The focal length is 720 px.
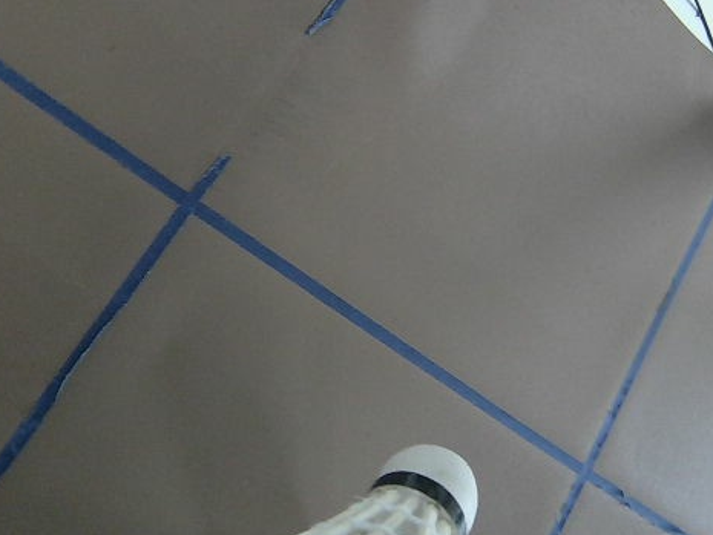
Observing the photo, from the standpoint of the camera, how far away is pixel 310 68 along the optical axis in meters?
0.499

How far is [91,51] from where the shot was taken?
0.445 meters

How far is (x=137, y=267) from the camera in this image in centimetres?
45.9

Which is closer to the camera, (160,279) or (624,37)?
(160,279)

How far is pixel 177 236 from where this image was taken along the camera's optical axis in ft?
1.536

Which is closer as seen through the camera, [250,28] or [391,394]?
[250,28]

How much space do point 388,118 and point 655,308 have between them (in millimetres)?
297

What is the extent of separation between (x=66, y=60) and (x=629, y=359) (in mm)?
489

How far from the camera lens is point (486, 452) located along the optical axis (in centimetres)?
56.0

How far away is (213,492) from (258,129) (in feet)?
0.794

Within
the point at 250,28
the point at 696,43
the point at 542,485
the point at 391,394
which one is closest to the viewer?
the point at 250,28

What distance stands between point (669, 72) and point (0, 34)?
524 millimetres

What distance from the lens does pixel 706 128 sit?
643 millimetres

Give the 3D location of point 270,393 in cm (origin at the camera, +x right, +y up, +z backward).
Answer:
(-5.8, -8.5, -49.4)

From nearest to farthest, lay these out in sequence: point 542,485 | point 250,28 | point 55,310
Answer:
point 55,310 < point 250,28 < point 542,485

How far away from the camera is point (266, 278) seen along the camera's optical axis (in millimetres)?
491

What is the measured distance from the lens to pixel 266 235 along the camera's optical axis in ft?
1.608

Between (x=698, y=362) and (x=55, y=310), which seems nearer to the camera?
(x=55, y=310)

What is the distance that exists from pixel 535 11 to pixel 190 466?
16.89 inches

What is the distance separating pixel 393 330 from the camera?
0.528m

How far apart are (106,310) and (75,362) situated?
0.036 meters

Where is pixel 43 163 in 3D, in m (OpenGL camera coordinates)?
(-0.185, 0.062, -0.437)

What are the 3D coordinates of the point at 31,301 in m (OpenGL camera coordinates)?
(-0.191, -0.020, -0.437)
